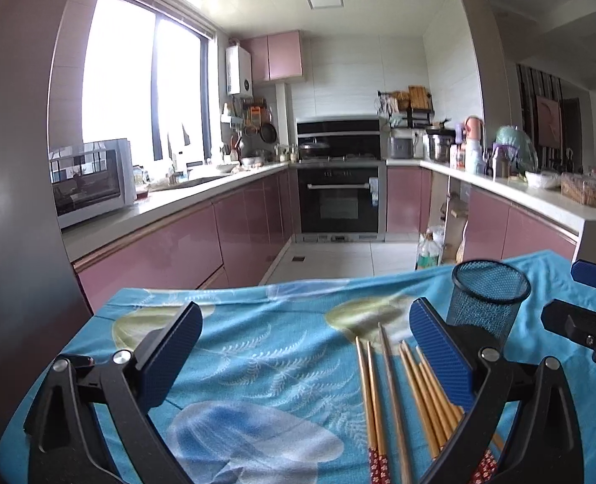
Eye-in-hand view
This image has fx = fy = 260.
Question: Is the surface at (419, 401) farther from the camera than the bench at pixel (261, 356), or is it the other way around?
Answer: the bench at pixel (261, 356)

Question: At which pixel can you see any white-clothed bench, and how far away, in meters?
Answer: not in the image

